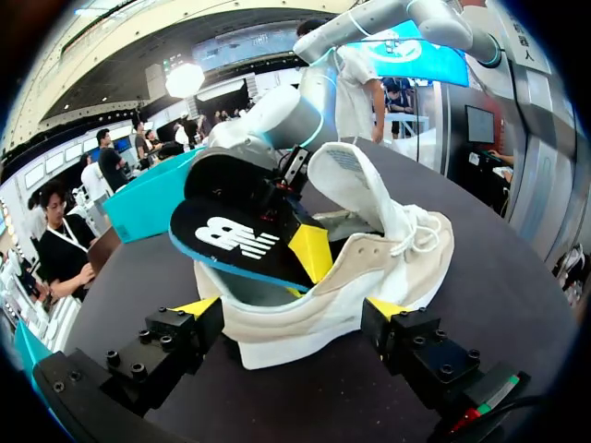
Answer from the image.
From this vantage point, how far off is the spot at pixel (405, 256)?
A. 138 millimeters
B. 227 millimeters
A

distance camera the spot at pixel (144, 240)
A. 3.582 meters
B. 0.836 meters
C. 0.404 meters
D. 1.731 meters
C

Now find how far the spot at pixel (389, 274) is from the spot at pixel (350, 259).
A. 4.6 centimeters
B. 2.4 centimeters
A

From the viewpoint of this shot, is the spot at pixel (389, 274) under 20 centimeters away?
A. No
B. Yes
B

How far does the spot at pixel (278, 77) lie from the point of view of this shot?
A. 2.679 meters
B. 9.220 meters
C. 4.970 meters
C

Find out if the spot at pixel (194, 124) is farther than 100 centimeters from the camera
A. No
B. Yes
B

